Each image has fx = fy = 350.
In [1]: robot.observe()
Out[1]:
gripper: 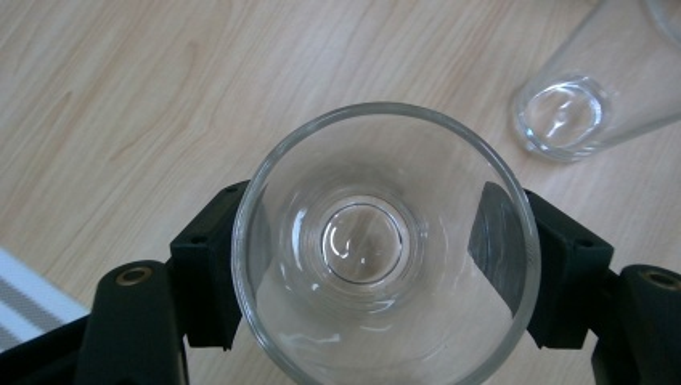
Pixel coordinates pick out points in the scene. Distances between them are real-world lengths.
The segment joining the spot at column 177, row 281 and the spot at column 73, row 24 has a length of 28.3 cm.
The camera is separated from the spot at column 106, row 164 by 23.4 cm.
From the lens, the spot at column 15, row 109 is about 24.7 cm away.
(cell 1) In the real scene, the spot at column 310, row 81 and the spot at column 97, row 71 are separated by 15.5 cm, point to point.
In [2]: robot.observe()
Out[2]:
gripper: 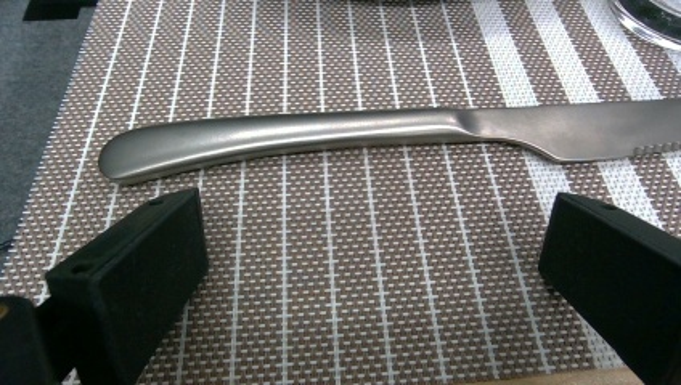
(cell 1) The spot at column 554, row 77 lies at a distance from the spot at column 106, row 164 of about 29.7 cm.
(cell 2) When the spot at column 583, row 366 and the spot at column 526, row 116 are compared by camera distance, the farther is the spot at column 526, row 116.
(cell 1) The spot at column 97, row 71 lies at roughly 24.7 cm from the camera.
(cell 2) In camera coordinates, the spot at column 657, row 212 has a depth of 10.3 cm.
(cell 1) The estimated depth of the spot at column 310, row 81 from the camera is 23.2 cm.
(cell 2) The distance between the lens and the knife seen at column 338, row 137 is 10.8 cm.
